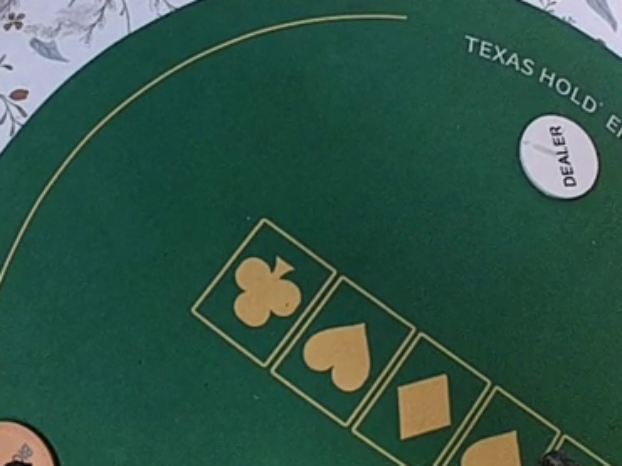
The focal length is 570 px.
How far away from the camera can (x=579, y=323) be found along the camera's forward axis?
263 millimetres

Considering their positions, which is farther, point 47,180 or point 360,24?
point 360,24

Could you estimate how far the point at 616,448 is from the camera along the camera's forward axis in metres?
0.25

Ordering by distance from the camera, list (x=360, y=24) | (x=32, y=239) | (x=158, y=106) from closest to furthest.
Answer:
(x=32, y=239) → (x=158, y=106) → (x=360, y=24)

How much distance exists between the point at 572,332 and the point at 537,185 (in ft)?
0.25

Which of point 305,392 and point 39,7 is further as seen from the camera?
point 39,7

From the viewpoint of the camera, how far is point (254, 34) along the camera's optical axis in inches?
11.67

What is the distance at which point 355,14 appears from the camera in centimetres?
30.3

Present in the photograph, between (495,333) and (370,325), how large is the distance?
2.38 inches

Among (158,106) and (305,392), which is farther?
(158,106)

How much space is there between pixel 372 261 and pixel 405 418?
0.07m

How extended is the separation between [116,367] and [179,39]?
0.17 meters

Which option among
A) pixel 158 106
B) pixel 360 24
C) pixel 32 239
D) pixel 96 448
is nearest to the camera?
pixel 96 448

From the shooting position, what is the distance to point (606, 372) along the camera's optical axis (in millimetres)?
257

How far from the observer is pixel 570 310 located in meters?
0.27

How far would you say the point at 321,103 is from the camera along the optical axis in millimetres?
287

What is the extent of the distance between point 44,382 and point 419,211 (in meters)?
0.20

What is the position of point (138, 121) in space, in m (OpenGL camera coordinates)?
(-0.088, 0.056, -0.279)

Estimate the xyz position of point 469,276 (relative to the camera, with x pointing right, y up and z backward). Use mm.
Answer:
(76, -21, -267)

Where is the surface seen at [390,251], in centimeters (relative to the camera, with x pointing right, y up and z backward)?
(3.8, -0.9, -26.8)

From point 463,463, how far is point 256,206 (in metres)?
0.15

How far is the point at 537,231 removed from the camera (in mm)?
275

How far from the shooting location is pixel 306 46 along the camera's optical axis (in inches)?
11.64
